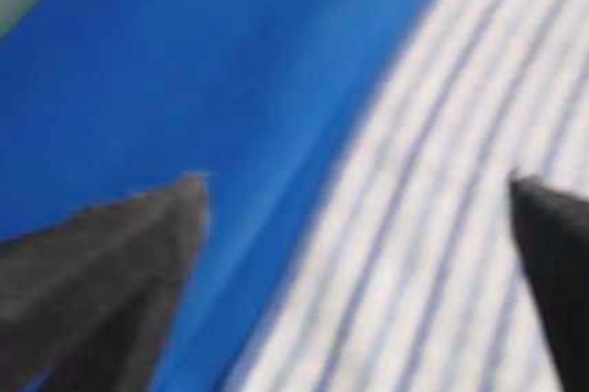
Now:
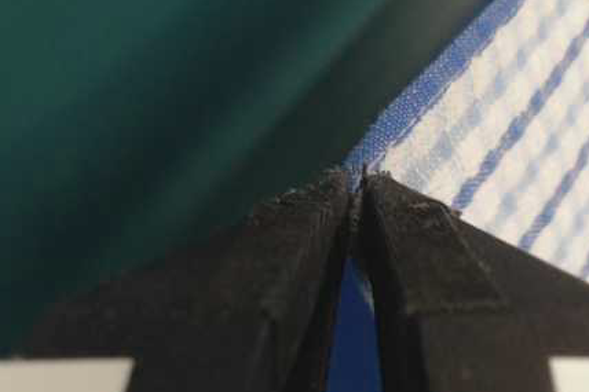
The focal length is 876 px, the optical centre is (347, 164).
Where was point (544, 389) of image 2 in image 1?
on the gripper
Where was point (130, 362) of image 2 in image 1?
on the gripper
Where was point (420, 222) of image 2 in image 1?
on the gripper
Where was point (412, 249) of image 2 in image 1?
on the gripper
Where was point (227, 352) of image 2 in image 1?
on the gripper
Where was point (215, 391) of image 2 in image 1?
on the gripper
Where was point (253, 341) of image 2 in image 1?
on the gripper
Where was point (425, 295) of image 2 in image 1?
on the gripper
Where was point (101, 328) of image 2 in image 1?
on the gripper
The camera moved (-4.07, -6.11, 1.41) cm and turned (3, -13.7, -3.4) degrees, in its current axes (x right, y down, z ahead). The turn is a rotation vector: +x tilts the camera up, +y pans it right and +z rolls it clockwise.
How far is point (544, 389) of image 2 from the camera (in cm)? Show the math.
In image 1: it moves with the camera, so can't triangulate
Depth ≈ 8.3 cm
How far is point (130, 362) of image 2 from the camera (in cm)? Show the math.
In image 1: it moves with the camera, so can't triangulate
Depth ≈ 8.7 cm
